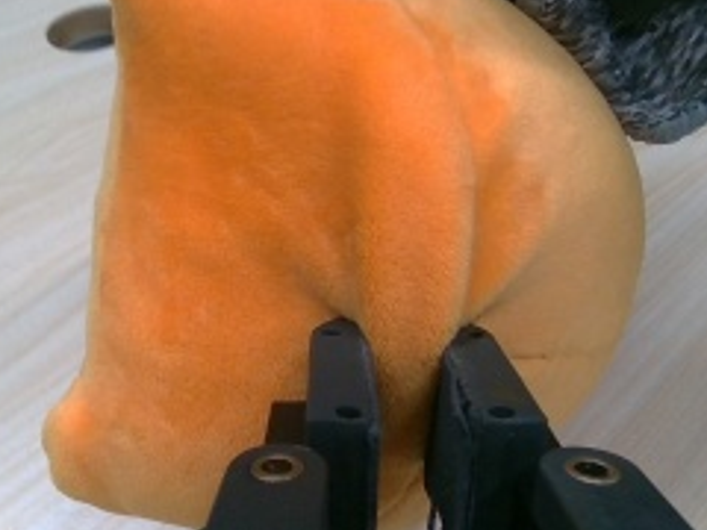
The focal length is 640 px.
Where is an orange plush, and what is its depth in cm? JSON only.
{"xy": [369, 172], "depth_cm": 8.8}
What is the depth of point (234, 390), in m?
0.094
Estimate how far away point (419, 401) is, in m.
0.093
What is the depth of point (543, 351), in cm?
10.8
